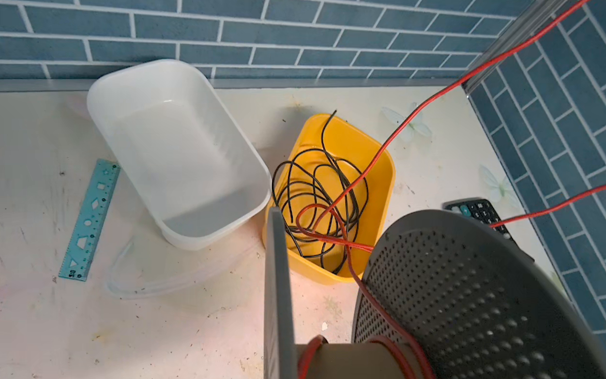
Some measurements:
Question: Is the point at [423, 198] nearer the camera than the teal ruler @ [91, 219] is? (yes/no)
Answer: no

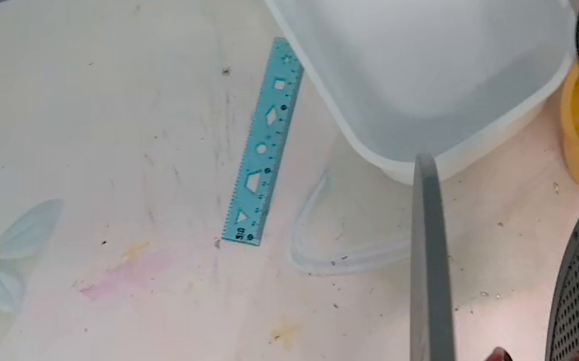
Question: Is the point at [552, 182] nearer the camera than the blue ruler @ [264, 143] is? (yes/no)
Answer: yes

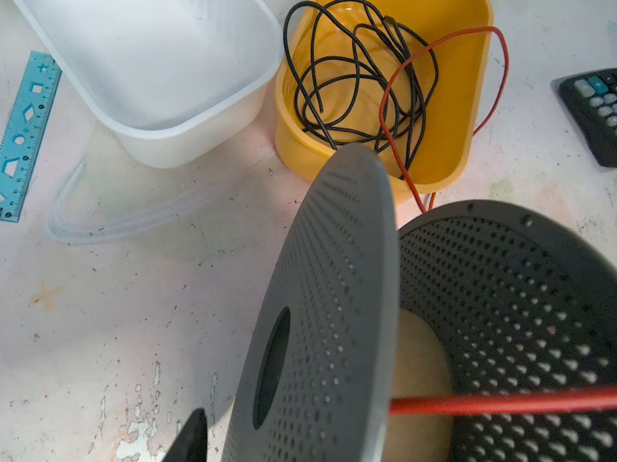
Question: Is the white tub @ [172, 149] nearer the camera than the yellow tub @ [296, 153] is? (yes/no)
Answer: yes

